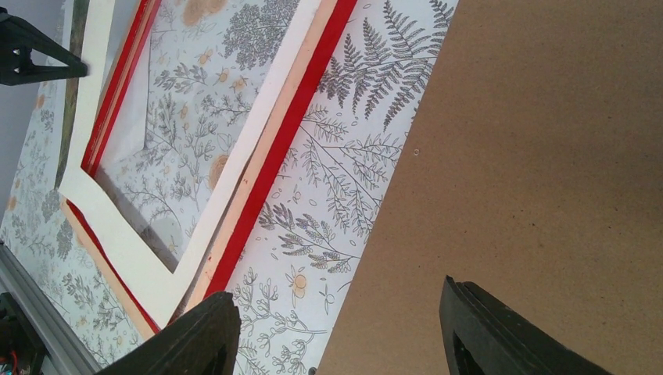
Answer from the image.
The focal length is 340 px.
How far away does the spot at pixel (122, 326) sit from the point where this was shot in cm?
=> 38.2 centimeters, roughly.
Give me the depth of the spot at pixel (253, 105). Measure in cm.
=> 31.5 centimeters or so.
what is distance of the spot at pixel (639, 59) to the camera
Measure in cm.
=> Looks like 16.6 centimeters.
